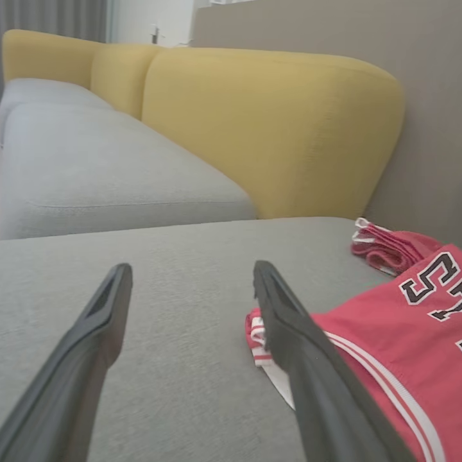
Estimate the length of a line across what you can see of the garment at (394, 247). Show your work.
Real size ≈ 6.2 cm
Endpoints: (387, 273), (399, 231)
Apparent size = sqrt((399 - 387)^2 + (273 - 231)^2) = 44 px
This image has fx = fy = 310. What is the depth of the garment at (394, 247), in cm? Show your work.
Distance from the camera = focal length * real size / apparent size = 310 * 6.2 / 44 = 43.7 cm
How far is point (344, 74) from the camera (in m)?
0.67
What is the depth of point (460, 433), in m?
0.20
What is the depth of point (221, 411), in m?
0.22
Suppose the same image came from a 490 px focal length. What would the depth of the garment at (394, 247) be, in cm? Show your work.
Distance from the camera = focal length * real size / apparent size = 490 * 6.2 / 44 = 69.0 cm
